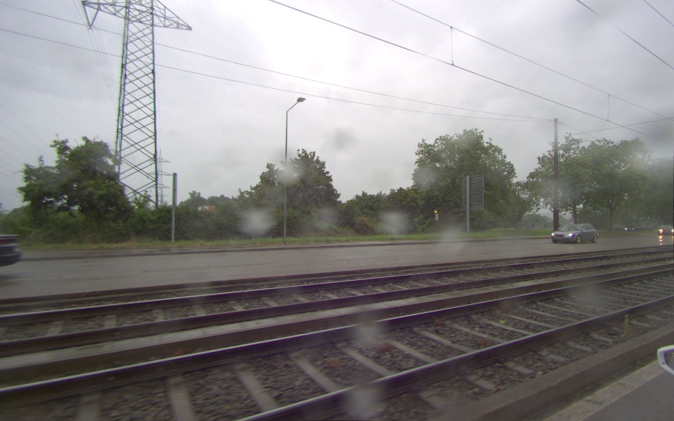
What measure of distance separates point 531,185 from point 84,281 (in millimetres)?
51290

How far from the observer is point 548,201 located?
52.1 metres

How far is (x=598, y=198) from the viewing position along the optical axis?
4665 cm

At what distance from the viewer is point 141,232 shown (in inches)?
788

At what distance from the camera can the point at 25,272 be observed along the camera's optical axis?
8.68 m

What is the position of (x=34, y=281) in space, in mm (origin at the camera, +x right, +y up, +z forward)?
(-7352, -1576, 8324)

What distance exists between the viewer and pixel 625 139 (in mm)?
51120

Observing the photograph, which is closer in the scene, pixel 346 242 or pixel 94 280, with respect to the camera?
pixel 94 280

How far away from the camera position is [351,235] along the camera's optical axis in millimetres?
29297

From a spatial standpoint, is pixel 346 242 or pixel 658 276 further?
pixel 346 242

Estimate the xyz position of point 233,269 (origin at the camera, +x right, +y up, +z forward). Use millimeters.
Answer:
(-3087, -1592, 10082)

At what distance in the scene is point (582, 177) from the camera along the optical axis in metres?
43.2

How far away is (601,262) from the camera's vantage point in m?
12.2

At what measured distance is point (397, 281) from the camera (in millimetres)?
9092

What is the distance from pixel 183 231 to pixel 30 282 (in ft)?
45.3

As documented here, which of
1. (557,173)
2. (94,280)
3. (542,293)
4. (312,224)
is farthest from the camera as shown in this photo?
(557,173)

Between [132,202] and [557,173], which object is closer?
[132,202]

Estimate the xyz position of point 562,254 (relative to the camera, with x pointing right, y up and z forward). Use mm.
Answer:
(9720, -1743, 15092)

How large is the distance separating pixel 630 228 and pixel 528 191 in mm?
22616

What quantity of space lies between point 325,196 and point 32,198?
77.5 ft

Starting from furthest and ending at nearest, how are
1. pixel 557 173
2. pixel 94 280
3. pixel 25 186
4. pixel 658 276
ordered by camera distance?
pixel 557 173
pixel 25 186
pixel 658 276
pixel 94 280

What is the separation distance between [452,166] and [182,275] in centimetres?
5521

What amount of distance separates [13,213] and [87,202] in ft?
15.7
